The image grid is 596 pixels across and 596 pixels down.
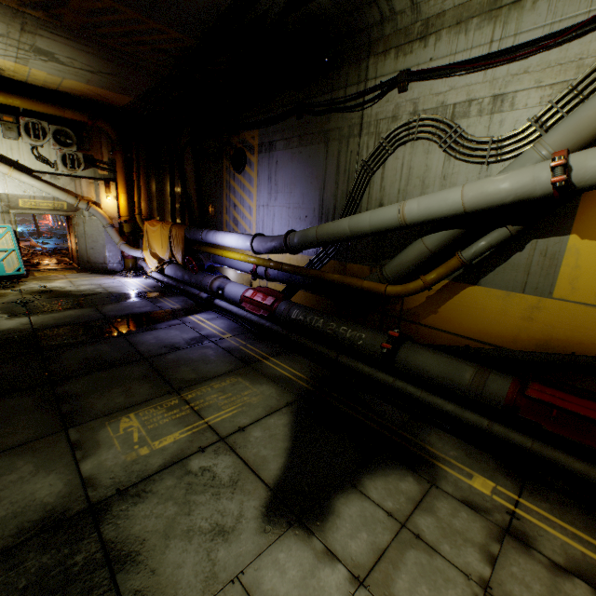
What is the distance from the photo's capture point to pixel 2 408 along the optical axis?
4367 millimetres

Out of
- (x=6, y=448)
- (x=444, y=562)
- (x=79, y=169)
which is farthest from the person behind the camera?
(x=79, y=169)

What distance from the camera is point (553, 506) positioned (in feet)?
11.1

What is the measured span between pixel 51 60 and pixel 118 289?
7272mm

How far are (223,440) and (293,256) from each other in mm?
6003

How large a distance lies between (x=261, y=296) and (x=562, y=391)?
6.58m

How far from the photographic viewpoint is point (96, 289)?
36.0ft

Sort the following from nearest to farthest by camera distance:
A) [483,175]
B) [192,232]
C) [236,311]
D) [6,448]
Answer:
[6,448] → [483,175] → [236,311] → [192,232]

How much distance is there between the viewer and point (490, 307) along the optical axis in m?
5.50

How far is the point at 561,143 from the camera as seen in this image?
4008 millimetres

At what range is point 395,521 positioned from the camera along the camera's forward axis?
307 cm

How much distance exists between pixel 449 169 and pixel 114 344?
7.87 m

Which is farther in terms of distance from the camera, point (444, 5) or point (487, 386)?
point (444, 5)

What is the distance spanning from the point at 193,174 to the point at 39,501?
40.4ft

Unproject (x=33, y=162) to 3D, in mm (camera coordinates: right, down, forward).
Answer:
(-10481, -5360, 11789)

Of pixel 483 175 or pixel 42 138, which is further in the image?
pixel 42 138

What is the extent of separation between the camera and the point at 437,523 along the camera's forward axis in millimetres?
3082

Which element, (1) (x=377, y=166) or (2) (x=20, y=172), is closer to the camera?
(1) (x=377, y=166)

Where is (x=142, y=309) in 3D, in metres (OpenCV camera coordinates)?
(-4.74, 0.35, 9.05)

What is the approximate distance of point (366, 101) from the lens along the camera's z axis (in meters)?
6.61

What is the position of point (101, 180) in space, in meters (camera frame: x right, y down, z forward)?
(-8.89, -5.32, 13.45)

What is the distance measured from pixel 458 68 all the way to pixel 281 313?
610cm

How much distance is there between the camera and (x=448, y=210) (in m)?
4.70
